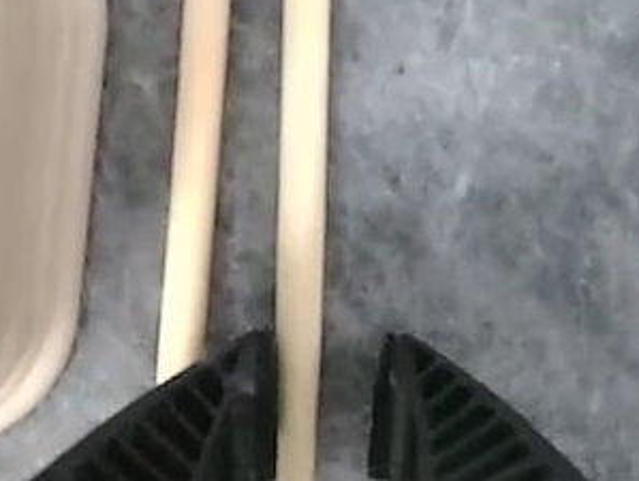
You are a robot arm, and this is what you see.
the spot at pixel x=396, y=60 depth estimate: 4.8 inches.
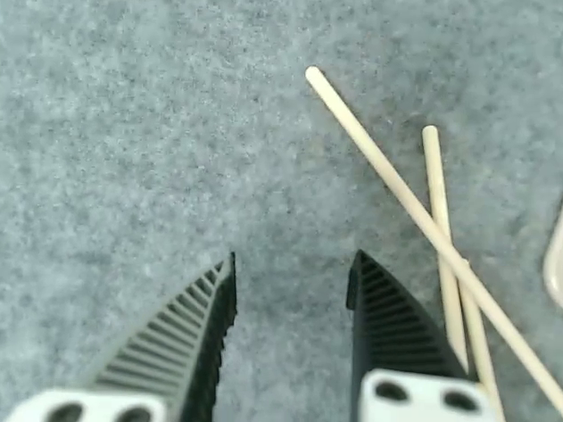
the spot at pixel x=199, y=195 depth estimate: 6.3 inches.
